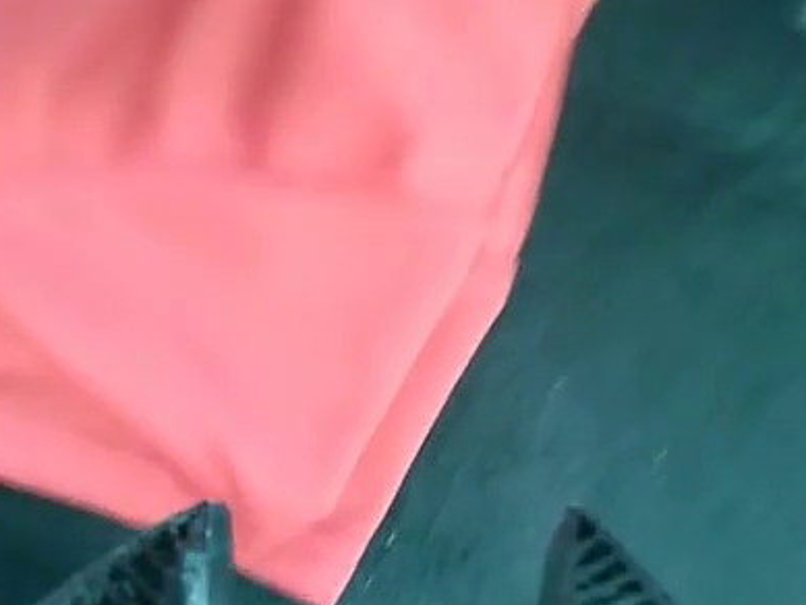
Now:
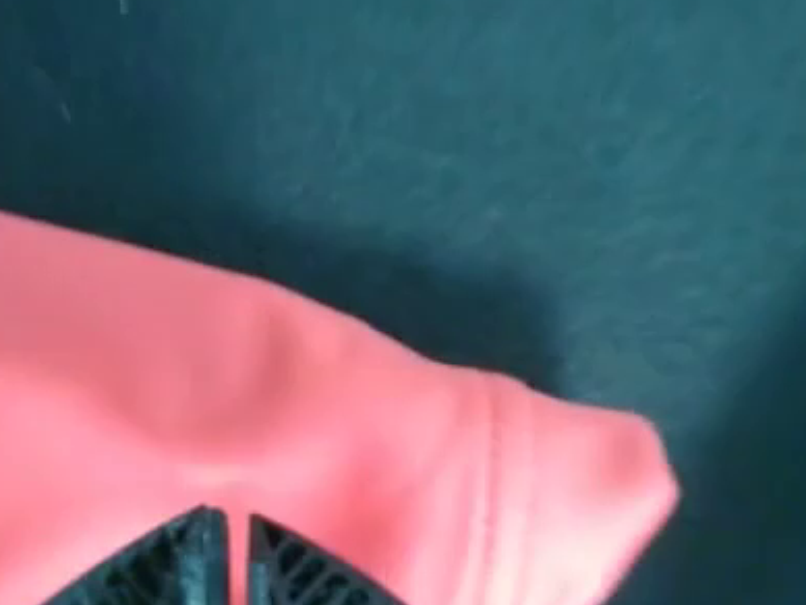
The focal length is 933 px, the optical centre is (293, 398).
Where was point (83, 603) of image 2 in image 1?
on the gripper
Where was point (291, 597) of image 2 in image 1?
on the gripper
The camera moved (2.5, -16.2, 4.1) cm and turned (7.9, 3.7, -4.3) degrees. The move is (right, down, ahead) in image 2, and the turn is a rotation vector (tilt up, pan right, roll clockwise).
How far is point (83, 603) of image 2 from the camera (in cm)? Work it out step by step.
In image 1: it moves with the camera, so can't triangulate
Estimated depth ≈ 10.6 cm
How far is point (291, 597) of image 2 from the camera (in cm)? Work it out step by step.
In image 1: it moves with the camera, so can't triangulate
Estimated depth ≈ 11.2 cm
